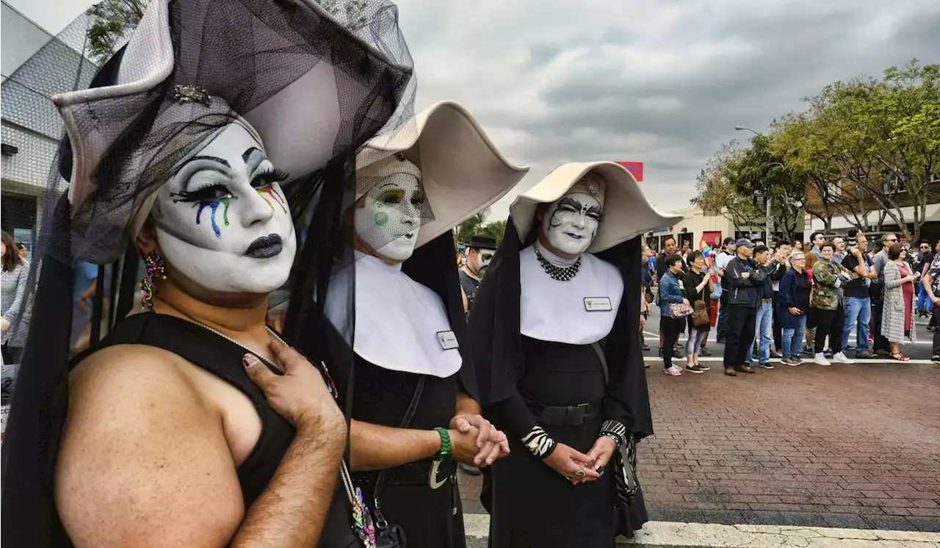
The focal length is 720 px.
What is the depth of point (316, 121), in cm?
143.4
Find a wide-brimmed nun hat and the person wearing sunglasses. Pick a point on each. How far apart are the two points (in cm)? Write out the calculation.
Wide-brimmed nun hat: at (443, 164), depth ≈ 198.1 cm
Person wearing sunglasses: at (476, 266), depth ≈ 487.7 cm
Difference across the image ≈ 27.3 cm
Depth difference = 487.7 - 198.1 = 289.6 cm
Straight-line distance = √(difference across the image² + depth difference²) = √(27.3² + 289.6²) = 290.9 cm
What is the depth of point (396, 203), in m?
1.725
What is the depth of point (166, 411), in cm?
118.5
